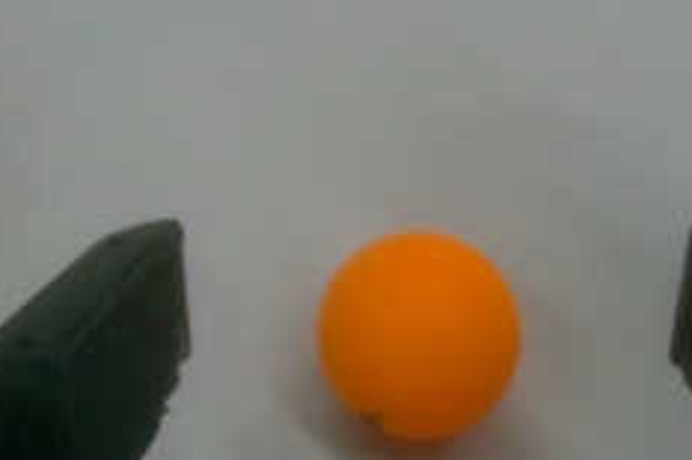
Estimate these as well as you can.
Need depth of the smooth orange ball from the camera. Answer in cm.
12.0
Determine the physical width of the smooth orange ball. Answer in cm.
4.0
